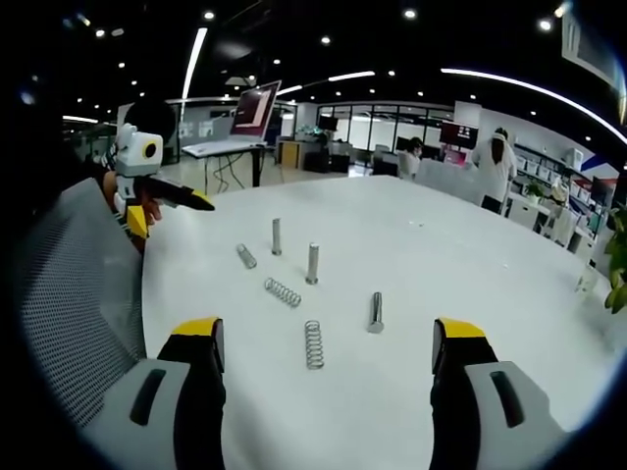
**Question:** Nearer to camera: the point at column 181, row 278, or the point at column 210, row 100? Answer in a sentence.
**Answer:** I'd say the point at column 181, row 278.

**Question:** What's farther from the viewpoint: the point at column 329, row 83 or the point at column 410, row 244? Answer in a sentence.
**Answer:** I'd go with the point at column 329, row 83.

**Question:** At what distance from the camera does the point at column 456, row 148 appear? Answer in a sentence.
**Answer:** Its depth is about 2.95 meters.

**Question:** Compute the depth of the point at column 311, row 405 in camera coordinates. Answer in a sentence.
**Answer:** Its depth is about 0.13 meters.

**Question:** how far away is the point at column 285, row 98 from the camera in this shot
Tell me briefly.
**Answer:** About 5.00 meters from the camera.

